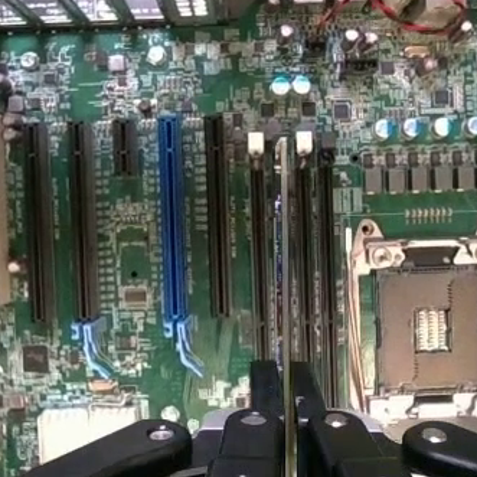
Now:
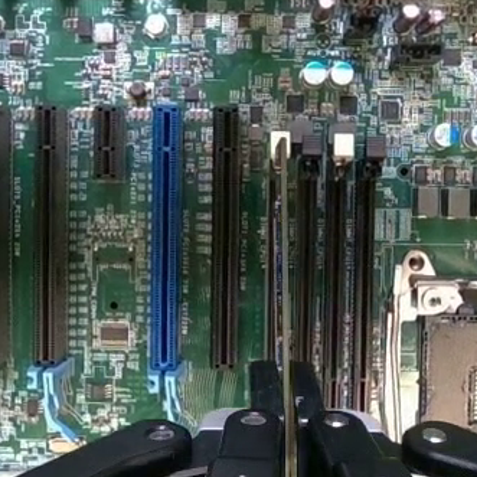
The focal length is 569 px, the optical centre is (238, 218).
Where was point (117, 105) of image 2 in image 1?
[130, 118]
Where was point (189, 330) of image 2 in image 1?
[193, 290]
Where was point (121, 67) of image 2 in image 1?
[131, 88]
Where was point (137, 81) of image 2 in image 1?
[144, 98]
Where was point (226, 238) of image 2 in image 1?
[219, 217]
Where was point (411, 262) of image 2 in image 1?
[364, 229]
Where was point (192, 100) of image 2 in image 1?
[187, 111]
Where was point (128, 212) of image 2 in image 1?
[142, 201]
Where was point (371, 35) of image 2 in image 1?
[323, 54]
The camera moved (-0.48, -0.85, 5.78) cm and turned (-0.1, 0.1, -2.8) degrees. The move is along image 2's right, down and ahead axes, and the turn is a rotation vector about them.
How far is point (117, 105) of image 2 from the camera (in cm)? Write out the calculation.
Match in image 1: (130, 118)
Lens distortion: small
Without the rotation = (130, 118) rotated by (0.1, -0.1, 2.8) degrees = (134, 112)
Parallax in x = 134 - 117 = 17 px
Pixels from centre = 134 - 238 = -104 px
Depth = (focal length * move right - pixels from centre * move ahead) / parallax = (569 * (-0.48) - (-104) * 5.78) / 17 = (-273.12 - (-601.12)) / 17 = 328 / 17 = 19.3 cm
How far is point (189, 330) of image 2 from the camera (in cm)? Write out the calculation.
Match in image 1: (193, 290)
Lens distortion: small
Without the rotation = (193, 290) rotated by (0.1, -0.1, 2.8) degrees = (189, 287)
Parallax in y = 287 - 330 = -43 px
Pixels from centre = 287 - 218 = 69 px
Depth = (focal length * move down - pixels from centre * move ahead) / parallax = (569 * (-0.85) - 69 * 5.78) / (-43) = (-483.65 - 398.82) / (-43) = -882.47 / (-43) = 20.5 cm
